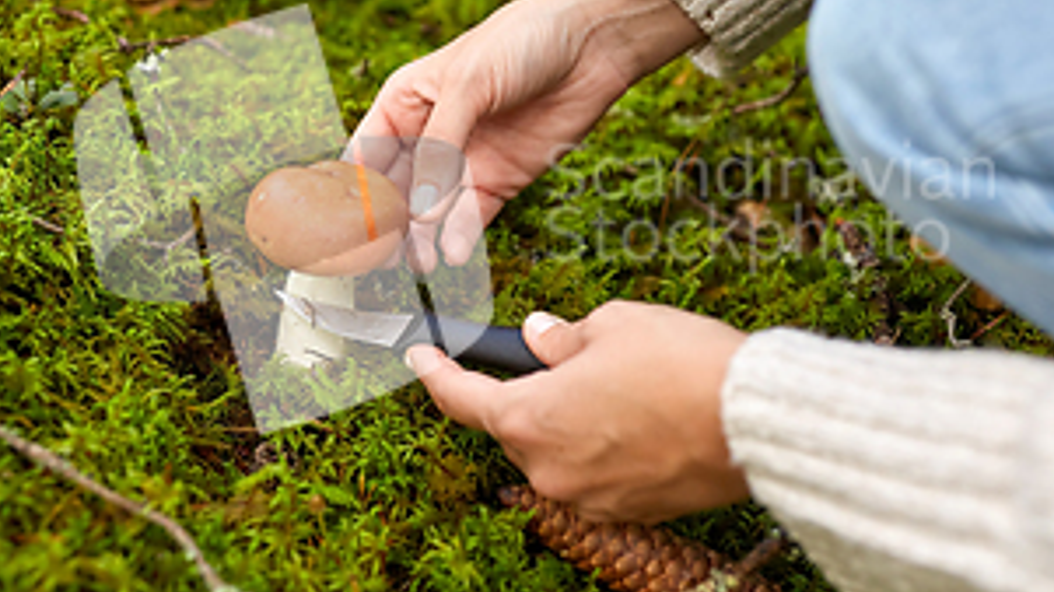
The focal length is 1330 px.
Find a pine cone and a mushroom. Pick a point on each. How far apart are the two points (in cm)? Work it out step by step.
Pine cone: at (653, 565), depth ≈ 52.7 cm
Mushroom: at (323, 239), depth ≈ 53.8 cm
Difference across the image ≈ 18.4 cm
Depth difference = 53.8 - 52.7 = 1.1 cm
Distance = √(difference across the image² + depth difference²) = √(18.4² + 1.1²) = 18.4 cm
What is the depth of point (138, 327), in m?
0.569
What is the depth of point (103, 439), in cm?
52.0
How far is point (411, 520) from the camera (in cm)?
54.4
